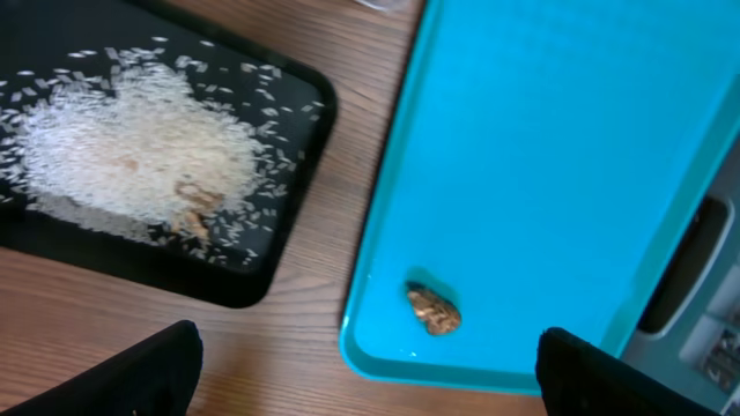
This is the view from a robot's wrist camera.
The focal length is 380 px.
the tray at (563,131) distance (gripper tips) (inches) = 11.7
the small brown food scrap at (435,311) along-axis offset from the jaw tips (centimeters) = 18.2
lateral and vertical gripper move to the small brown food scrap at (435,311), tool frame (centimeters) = right: 5.6, down: 15.1
